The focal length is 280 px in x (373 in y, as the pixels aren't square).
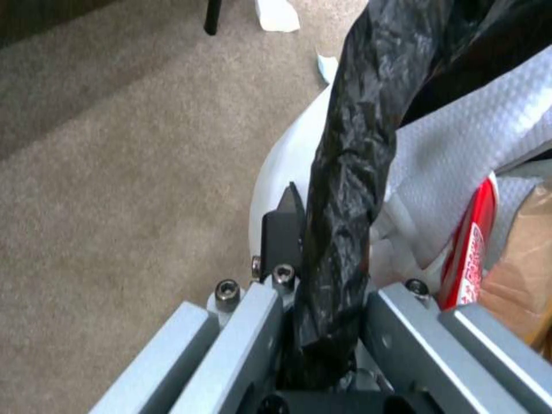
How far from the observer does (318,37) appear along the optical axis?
0.706 metres

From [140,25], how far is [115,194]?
10.15 inches

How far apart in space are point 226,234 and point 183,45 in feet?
0.965

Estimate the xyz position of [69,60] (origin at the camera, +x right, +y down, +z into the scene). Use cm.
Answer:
(-32.6, -17.4, 44.1)

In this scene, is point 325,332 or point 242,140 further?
point 242,140

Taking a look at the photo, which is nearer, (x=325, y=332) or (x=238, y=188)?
(x=325, y=332)

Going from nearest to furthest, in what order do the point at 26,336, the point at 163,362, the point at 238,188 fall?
the point at 163,362, the point at 26,336, the point at 238,188

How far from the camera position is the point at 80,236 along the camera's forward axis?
378mm

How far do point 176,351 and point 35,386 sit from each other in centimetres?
37.7

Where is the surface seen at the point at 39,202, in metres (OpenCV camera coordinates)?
(-0.315, -0.005, 0.371)

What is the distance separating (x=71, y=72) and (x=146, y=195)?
0.192 metres

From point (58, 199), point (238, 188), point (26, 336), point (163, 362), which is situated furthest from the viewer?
point (238, 188)

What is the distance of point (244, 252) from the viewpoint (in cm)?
46.2

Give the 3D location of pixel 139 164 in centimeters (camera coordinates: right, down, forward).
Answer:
(-21.2, -4.9, 43.7)

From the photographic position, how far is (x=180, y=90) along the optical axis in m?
0.504

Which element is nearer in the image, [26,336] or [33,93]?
[26,336]

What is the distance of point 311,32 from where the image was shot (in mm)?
699

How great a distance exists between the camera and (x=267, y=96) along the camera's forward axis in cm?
58.0

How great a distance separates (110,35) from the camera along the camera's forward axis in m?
0.482

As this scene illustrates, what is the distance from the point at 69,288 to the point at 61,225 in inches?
2.64

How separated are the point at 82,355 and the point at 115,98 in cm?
29.2

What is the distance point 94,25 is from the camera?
475mm

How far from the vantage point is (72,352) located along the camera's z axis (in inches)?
13.39
